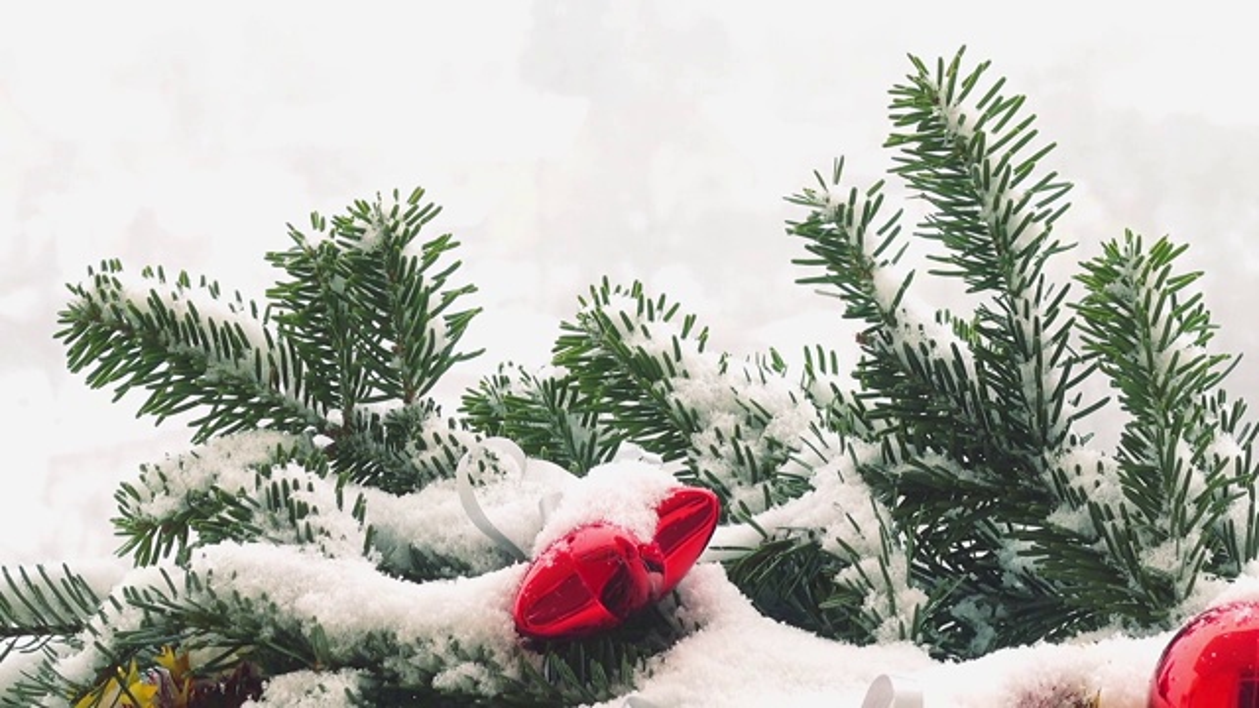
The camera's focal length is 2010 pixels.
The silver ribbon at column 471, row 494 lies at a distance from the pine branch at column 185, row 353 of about 174 mm.
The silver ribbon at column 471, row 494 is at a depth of 732 mm.
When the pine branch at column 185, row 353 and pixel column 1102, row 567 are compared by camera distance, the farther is the pine branch at column 185, row 353.
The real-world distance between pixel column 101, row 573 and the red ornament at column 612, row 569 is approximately 232 mm.
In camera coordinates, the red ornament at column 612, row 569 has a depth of 675 mm.
